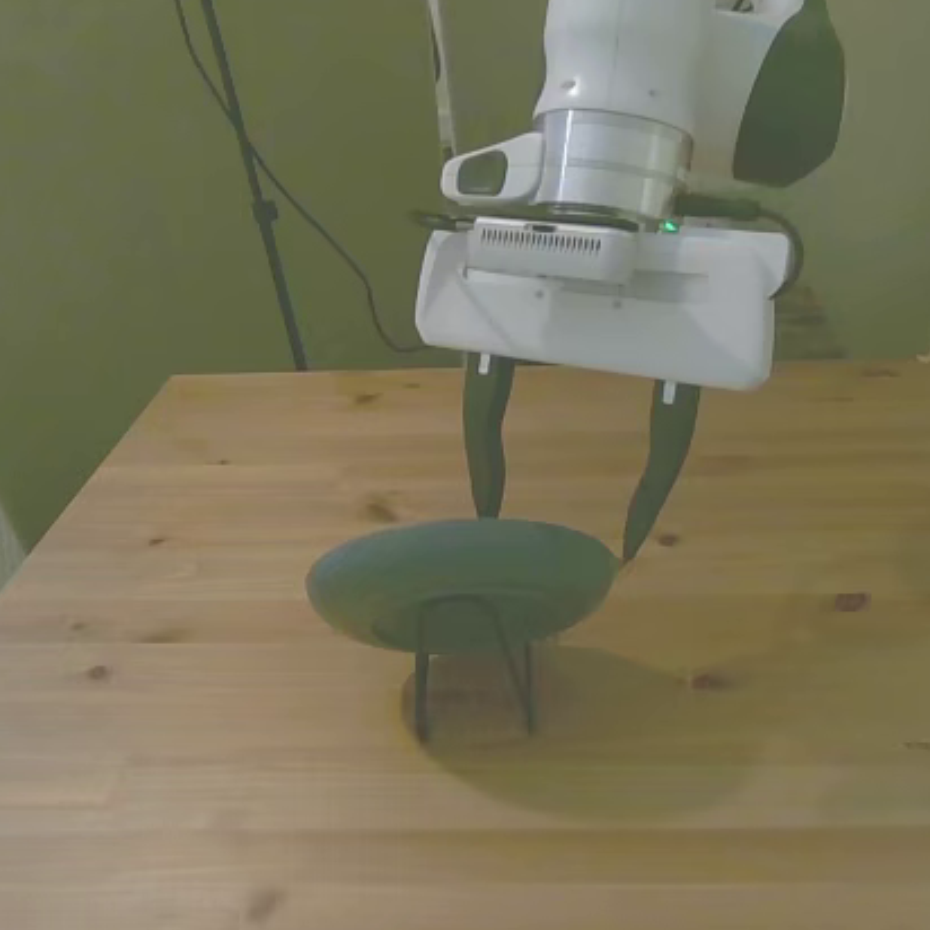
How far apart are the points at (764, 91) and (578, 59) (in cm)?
12.3
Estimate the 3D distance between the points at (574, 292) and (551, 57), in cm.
12.0
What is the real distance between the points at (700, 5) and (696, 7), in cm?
0.4
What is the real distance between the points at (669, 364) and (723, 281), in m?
0.049
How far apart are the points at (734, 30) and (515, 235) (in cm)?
17.9
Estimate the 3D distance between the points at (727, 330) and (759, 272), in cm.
3.2
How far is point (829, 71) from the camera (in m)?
0.504
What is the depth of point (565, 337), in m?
0.469
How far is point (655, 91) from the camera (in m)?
0.437
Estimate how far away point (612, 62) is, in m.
0.433
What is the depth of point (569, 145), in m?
0.438
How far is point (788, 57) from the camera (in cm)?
49.9
